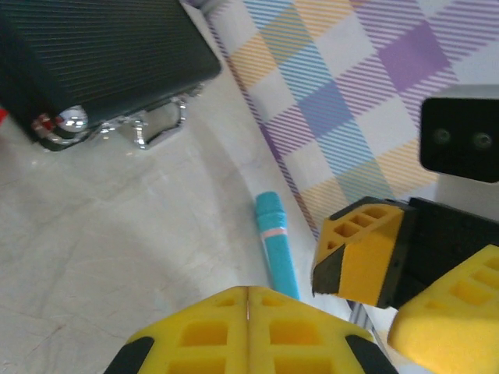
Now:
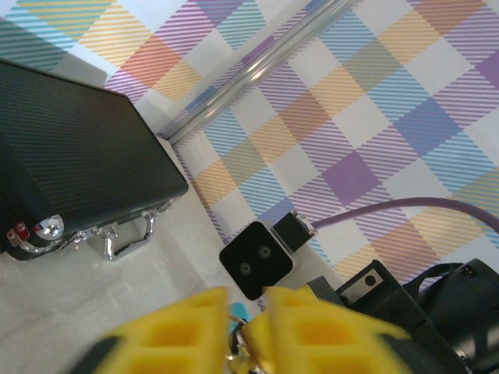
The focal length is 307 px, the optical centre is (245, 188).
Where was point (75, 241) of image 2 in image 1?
[102, 132]
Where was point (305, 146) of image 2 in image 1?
[362, 15]
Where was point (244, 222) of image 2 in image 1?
[283, 107]
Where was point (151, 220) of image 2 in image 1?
[182, 106]
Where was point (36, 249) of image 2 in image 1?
[63, 141]
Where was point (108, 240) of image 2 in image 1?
[138, 129]
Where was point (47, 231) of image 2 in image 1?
[70, 122]
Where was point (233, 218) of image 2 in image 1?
[272, 102]
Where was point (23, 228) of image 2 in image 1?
[46, 119]
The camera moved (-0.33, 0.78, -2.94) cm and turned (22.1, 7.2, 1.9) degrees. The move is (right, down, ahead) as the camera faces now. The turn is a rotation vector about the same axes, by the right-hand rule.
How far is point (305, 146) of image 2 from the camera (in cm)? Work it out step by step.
In image 1: (362, 15)
Lens distortion: small
Corrected for the turn = (362, 15) rotated by (-22.1, -7.2, -1.9) degrees = (305, 149)
Shift in y = 149 - 146 = 3 px, too small to triangulate
Depth by eye ≈ 69.0 cm
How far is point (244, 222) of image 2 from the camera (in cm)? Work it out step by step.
In image 1: (283, 107)
Lens distortion: small
Corrected for the turn = (283, 107) rotated by (-22.1, -7.2, -1.9) degrees = (243, 227)
Shift in y = 227 - 222 = 5 px, too small to triangulate
Depth by eye ≈ 72.1 cm
